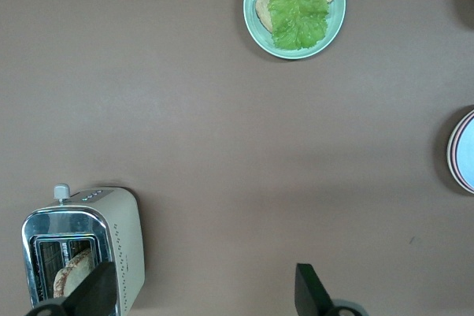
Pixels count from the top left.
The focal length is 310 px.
### For this image, determine the depth of the cream metal toaster at (x=94, y=222).
0.502 meters

### Relative to the gripper, is the cream metal toaster at (x=94, y=222) on the left?
yep

